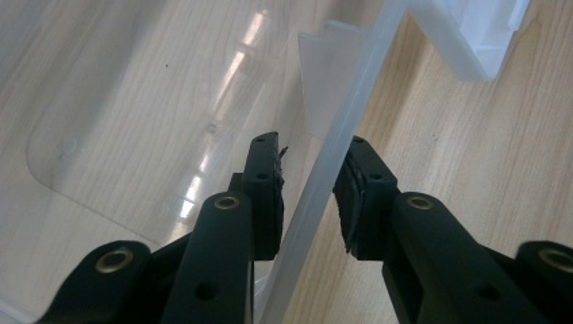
Give me the depth of the surface at (x=162, y=276). (in centimeters) Roughly is fine.
6 cm

Looking at this photo, what's the depth of the surface at (x=20, y=245)? (in centimeters) Roughly is fine.
17 cm

What is the distance between the camera and the surface at (x=518, y=46)? (in centimeters) Roughly is fine.
17 cm

Checking: how far is the surface at (x=118, y=197) from my camera right now? (in centimeters) Roughly is fine.
17 cm

How far into the scene is the surface at (x=102, y=170), counting from the camera? (in centimeters) Roughly is fine.
17 cm

